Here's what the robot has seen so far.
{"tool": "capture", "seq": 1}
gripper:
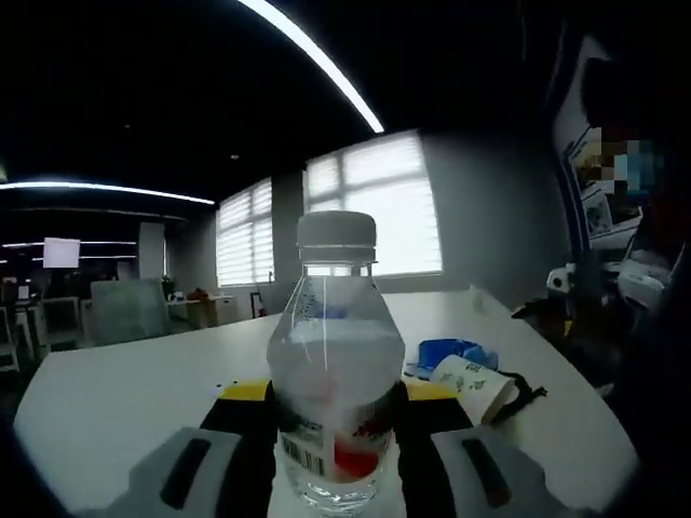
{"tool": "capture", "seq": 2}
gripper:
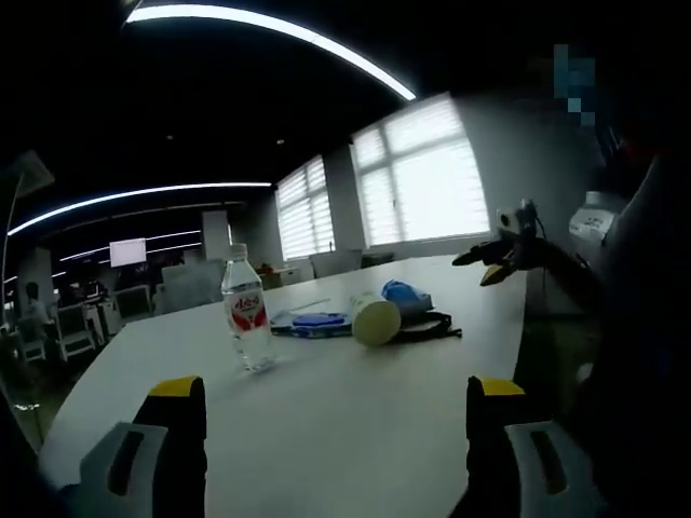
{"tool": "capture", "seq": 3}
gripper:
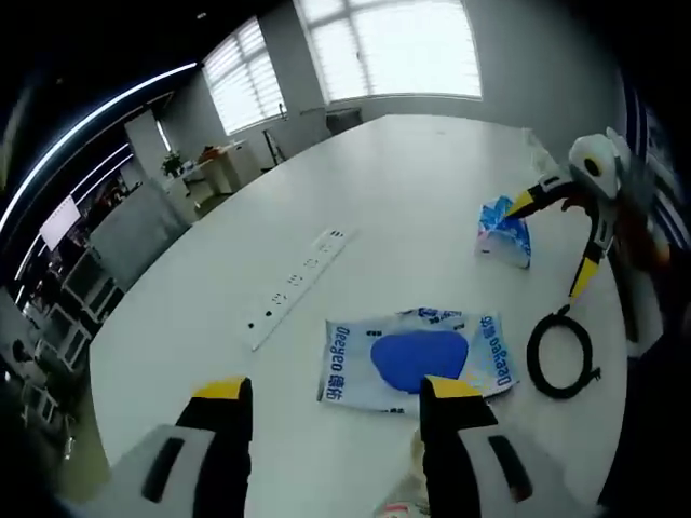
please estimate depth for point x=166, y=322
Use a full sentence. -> Point x=166, y=322 appears at a camera distance of 0.37 m.
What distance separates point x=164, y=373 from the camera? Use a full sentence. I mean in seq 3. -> The distance between the camera and point x=164, y=373 comes out to 0.28 m.
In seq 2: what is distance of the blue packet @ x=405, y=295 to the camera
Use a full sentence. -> The estimated depth of the blue packet @ x=405, y=295 from the camera is 0.39 m.
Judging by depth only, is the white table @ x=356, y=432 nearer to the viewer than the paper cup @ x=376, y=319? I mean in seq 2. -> Yes
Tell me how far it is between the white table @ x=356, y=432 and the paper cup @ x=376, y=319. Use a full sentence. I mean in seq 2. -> The segment joining the white table @ x=356, y=432 and the paper cup @ x=376, y=319 has a length of 0.17 m.
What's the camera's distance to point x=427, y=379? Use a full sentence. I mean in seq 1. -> The depth at point x=427, y=379 is 0.30 m.
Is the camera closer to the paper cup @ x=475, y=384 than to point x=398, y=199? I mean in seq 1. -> Yes
